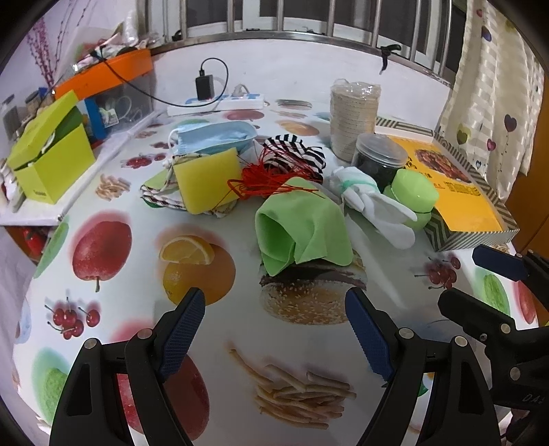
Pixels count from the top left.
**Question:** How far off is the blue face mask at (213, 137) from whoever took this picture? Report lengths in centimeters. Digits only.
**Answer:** 20.3

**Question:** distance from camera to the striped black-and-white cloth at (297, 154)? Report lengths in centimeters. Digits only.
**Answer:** 22.4

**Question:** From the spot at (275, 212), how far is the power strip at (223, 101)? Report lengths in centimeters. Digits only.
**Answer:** 45.7

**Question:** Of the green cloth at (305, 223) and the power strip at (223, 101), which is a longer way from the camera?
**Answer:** power strip

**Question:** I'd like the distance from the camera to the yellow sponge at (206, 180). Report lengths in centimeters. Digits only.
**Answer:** 17.4

